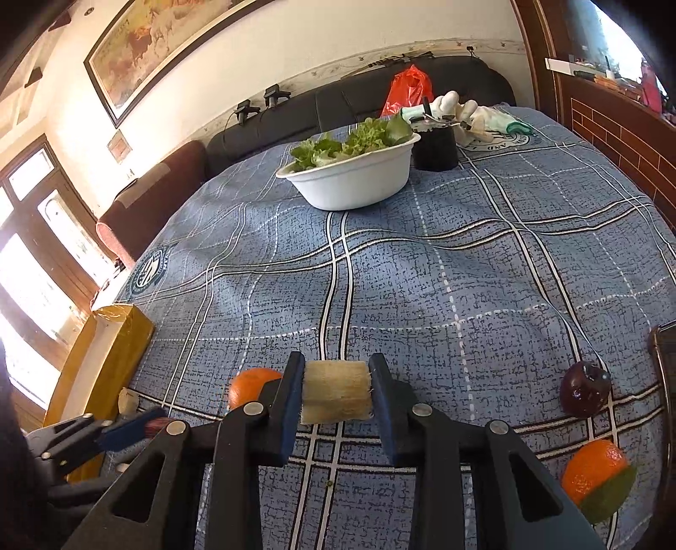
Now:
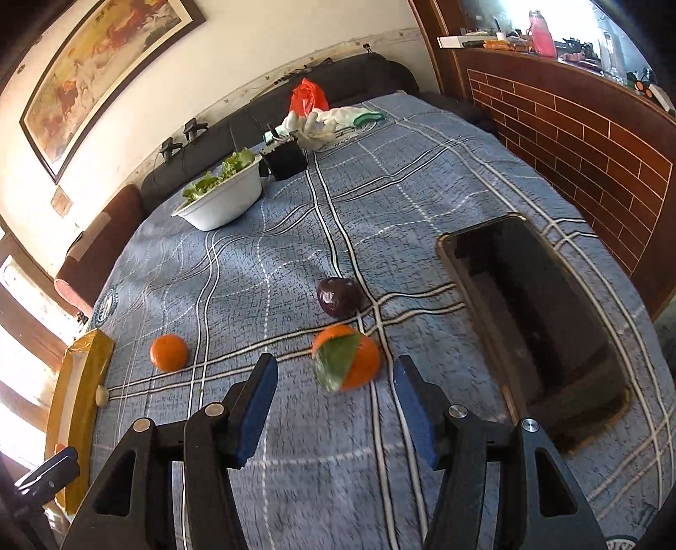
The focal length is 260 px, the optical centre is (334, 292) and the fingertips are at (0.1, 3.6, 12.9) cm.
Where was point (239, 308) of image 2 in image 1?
[415, 362]
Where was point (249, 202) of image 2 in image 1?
[394, 188]
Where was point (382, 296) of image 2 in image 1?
[623, 397]
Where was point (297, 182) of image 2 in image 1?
[466, 183]
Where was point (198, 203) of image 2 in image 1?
[327, 171]
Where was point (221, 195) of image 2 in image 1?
[365, 169]
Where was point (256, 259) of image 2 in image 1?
[440, 286]
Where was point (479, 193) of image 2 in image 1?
[667, 279]
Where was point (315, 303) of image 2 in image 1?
[538, 384]
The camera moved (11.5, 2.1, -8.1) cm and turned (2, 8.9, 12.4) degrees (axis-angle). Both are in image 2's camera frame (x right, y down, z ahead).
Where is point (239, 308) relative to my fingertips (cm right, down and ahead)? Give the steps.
Match in image 1: (415, 362)
Lens distortion: small
With the camera's turn undone = (415, 362) rotated by (-2, -8.9, -12.4) degrees = (387, 355)
Disparity in x = 387 − 239 = 148 px
Pixels from centre = 387 − 334 = 53 px
Depth = (focal length × move right − pixels from centre × move ahead) / disparity = (260 × 11.5 − 53 × (-8.1)) / 148 = (2990 − (-429.3)) / 148 = 3419.3 / 148 = 23.1 cm
Right of the camera ≈ -8.8 cm
Down from the camera ≈ 1.5 cm
From the fingertips = (right, down, depth) − fingertips = (-8.8, 1.5, 23.1) − (0.1, 3.6, 12.9) = (-8.9, -2.1, 10.2) cm
Between the fingers? no
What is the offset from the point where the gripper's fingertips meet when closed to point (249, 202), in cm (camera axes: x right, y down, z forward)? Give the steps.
Match in image 1: (394, 188)
Lens distortion: too large to triangulate
Depth ≈ 31.7 cm
Right of the camera ≈ -11.2 cm
Down from the camera ≈ -11.9 cm
From the fingertips = (right, down, depth) − fingertips = (-11.2, -11.9, 31.7) − (0.1, 3.6, 12.9) = (-11.3, -15.5, 18.8) cm
Between the fingers? no
